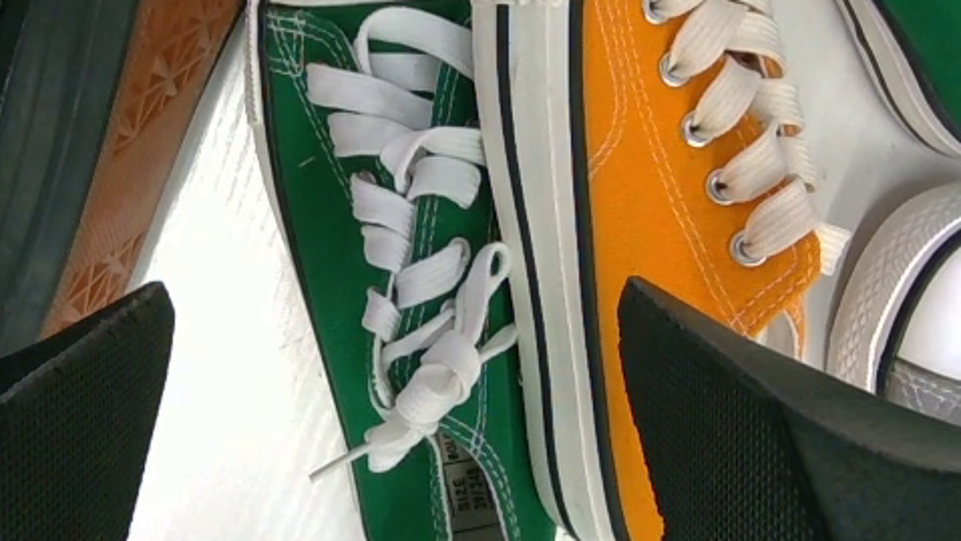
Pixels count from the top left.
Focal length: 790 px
Which direction, left or right, would the green shoe at x=360, y=93 need to go to end up on the other side of the orange shoe at x=642, y=119 as seen by the camera?
Answer: Right
A crop window is centered on the orange shoe at x=642, y=119. To re-center it on the green shoe at x=360, y=93, which way should it slide, right or left?
Answer: Left
